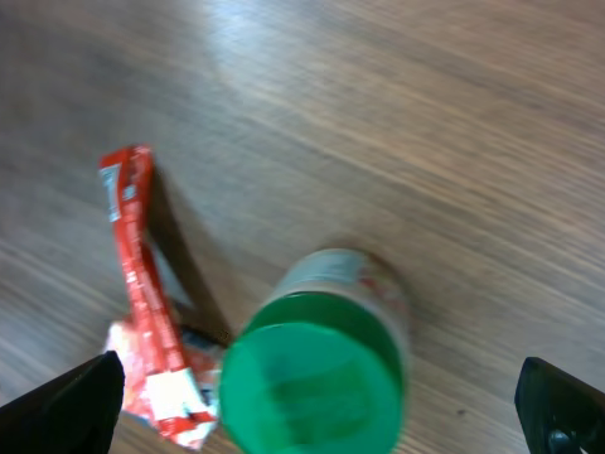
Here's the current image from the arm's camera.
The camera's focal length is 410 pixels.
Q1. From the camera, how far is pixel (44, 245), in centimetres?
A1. Roughly 26 cm.

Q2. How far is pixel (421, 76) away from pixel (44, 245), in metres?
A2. About 0.24 m, straight-line.

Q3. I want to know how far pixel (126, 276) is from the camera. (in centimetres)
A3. That's 22 cm.

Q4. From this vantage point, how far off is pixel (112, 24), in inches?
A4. Maybe 8 in.

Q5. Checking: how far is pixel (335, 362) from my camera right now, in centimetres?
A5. The depth is 13 cm.

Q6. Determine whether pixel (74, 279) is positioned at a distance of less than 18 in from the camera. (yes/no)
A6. Yes.

